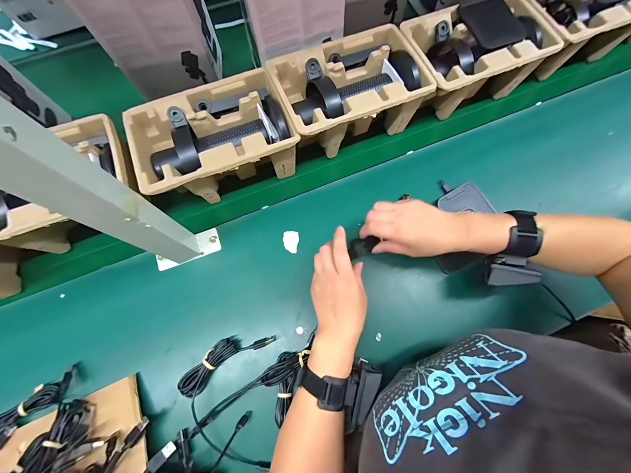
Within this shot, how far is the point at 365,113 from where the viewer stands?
0.387 meters

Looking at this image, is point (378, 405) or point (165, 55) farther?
point (165, 55)

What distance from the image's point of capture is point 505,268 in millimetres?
337

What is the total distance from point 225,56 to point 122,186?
45.8 cm

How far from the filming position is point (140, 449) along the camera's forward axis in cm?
32.7

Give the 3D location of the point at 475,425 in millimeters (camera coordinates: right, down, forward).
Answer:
(128, 152, 213)

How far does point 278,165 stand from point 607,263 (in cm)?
43.4

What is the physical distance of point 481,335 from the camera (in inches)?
10.95

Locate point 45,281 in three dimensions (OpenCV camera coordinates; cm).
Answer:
(-45.5, 7.7, 44.9)

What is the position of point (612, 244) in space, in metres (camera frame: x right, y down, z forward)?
(0.323, 0.008, 0.290)

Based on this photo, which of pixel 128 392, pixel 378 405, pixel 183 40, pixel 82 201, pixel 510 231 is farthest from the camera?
pixel 183 40

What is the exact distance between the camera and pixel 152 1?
0.376 meters

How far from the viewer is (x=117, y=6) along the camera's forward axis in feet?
1.226

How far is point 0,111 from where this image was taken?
0.161m

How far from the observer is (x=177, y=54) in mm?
448

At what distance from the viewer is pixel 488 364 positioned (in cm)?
24.8

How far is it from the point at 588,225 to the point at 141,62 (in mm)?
686

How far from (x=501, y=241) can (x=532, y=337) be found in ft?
0.368

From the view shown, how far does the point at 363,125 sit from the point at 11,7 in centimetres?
70.1

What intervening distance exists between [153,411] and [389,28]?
26.83 inches

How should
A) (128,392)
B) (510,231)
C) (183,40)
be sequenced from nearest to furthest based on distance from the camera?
(510,231)
(128,392)
(183,40)

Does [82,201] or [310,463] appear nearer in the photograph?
[82,201]

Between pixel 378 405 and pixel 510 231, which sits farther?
pixel 510 231
